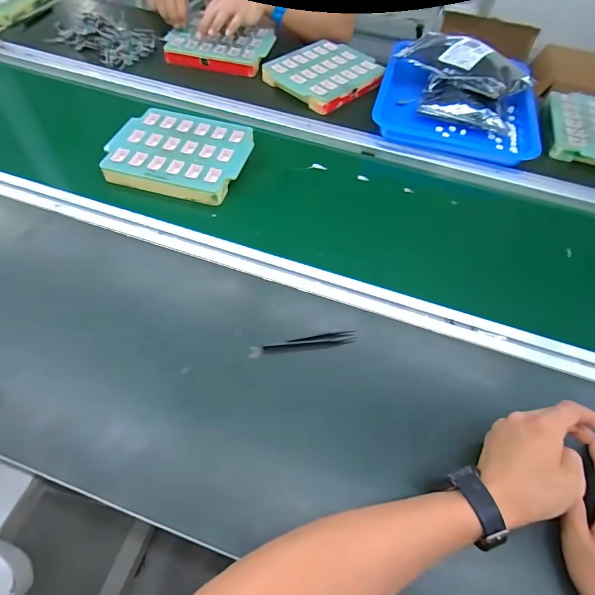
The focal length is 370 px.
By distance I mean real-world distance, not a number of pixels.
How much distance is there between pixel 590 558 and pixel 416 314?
28.2cm

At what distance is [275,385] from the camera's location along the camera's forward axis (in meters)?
0.425

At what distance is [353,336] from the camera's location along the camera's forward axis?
0.455 meters

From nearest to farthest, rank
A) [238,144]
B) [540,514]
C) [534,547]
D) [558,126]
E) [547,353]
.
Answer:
[540,514], [534,547], [547,353], [238,144], [558,126]

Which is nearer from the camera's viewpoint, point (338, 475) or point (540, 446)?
point (540, 446)

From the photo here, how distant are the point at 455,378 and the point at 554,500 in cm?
14.9

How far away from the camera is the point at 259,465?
0.383 meters

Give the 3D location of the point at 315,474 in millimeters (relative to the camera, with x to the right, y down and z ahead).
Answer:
(18, 184, 387)

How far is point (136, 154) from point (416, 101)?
0.555 meters

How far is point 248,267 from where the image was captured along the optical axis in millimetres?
516

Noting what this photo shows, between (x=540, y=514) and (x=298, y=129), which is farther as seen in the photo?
(x=298, y=129)

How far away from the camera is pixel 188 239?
21.67 inches

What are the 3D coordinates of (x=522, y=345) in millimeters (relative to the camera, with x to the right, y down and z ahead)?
(281, 60, 464)

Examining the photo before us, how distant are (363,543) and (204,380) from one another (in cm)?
22.4

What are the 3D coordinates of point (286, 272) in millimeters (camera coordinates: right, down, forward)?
(-15, -36, 521)

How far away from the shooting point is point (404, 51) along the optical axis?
786 mm

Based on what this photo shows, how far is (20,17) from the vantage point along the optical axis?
879 millimetres

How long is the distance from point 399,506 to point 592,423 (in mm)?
197

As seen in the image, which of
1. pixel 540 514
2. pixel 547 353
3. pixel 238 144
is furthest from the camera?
pixel 238 144

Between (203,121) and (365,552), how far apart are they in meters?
0.678

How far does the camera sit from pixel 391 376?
1.451ft

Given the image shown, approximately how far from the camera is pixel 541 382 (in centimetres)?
44.3

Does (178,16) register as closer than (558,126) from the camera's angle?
No
